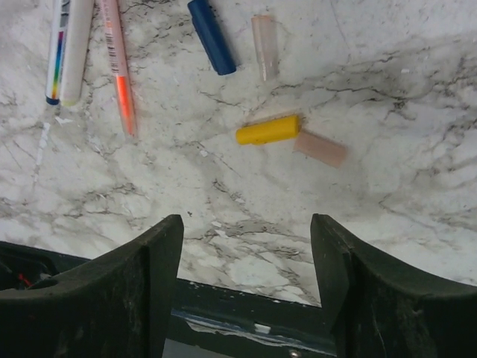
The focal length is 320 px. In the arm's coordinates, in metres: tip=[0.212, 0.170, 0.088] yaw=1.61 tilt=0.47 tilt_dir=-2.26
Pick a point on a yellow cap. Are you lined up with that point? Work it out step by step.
Yellow cap: at (279, 130)
Going straight down, the gripper lands at: (293, 149)
Offset right in the picture: about -0.006 m
Offset up in the picture: about 0.016 m
Picture right, in the arm's axes = (cos(yaw), sin(yaw)) = (cos(1.61), sin(1.61)) = (-0.039, 0.999)
Picture up, in the arm's axes = (-sin(yaw), cos(yaw)) = (-0.999, -0.039)
Move = offset right * picture right + offset up * picture up = -0.006 * (-0.039, 0.999) + 0.016 * (-0.999, -0.039) = (-0.016, -0.007) m
Goal = tip + move = (0.212, 0.170) + (-0.016, -0.007) = (0.196, 0.163) m
Length of the move = sqrt((-0.016)^2 + (-0.007)^2) = 0.017 m
Lined up (within 0.02 m)? 0.017 < 0.02, so yes
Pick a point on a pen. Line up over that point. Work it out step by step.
Pen: at (118, 59)
Going straight down, the gripper lands at: (293, 149)
Offset right in the picture: about -0.116 m
Offset up in the picture: about 0.051 m
Picture right, in the arm's axes = (cos(yaw), sin(yaw)) = (cos(1.61), sin(1.61)) = (-0.039, 0.999)
Picture up, in the arm's axes = (-sin(yaw), cos(yaw)) = (-0.999, -0.039)
Move = offset right * picture right + offset up * picture up = -0.116 * (-0.039, 0.999) + 0.051 * (-0.999, -0.039) = (-0.046, -0.118) m
Goal = tip + move = (0.212, 0.170) + (-0.046, -0.118) = (0.166, 0.052) m
Length of the move = sqrt((-0.046)^2 + (-0.118)^2) = 0.127 m
Lined up to begin with (within 0.02 m)? 0.127 >= 0.02, so no
